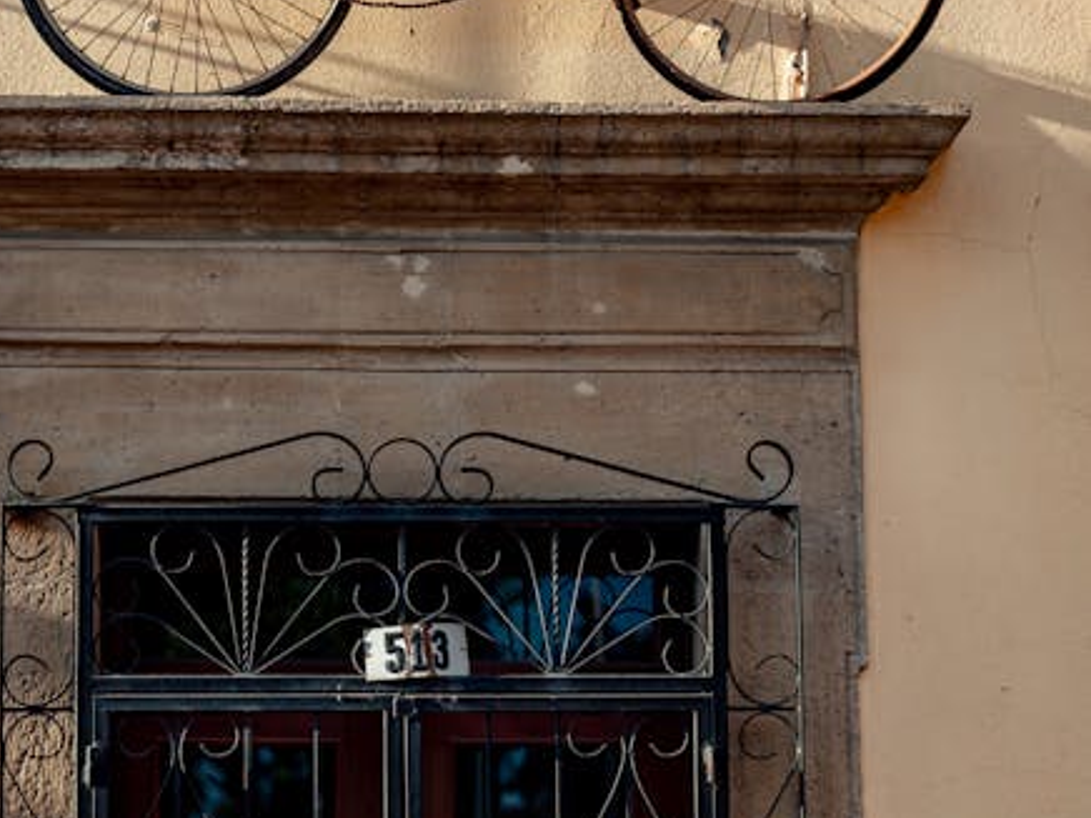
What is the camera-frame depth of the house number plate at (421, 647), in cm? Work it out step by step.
Edge pixels: (359, 656), (468, 646)
True size parallel to the image plane ≈ 25.4 cm
Size in pixels = √((468 − 359)² + (656 − 646)²) = 109 px
Focal length ≈ 2910 px
Distance from the camera = focal length × true size / size in pixels = 2910 × 25.4 / 109 = 678.1 cm
